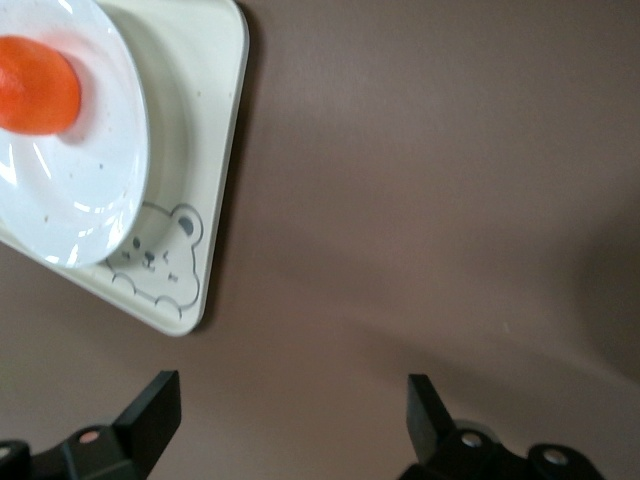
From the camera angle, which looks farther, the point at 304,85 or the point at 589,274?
the point at 304,85

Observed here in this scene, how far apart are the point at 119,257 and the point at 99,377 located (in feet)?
0.48

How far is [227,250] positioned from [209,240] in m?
0.02

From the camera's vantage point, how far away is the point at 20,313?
17.51 inches

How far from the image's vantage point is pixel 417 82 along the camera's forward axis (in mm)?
228

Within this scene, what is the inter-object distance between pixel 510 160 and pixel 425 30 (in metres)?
0.09

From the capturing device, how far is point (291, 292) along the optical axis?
0.949ft

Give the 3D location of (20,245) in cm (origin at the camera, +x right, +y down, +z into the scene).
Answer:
(-32.9, 0.4, 41.8)

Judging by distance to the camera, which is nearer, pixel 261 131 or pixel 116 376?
pixel 261 131

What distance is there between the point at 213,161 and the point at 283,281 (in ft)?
0.34

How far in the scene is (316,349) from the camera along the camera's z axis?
0.950 ft

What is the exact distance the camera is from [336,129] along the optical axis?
9.96 inches

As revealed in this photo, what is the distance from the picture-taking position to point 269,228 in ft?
0.94

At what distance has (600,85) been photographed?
0.633ft

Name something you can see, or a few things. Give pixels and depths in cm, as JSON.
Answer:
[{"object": "tray", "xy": [201, 150], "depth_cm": 29.5}, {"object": "plate", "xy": [91, 180], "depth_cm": 35.2}]

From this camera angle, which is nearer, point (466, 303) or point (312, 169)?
point (466, 303)

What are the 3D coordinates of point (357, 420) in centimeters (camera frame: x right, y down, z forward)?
(2.6, 13.3, 28.6)

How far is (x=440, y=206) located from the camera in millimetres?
235
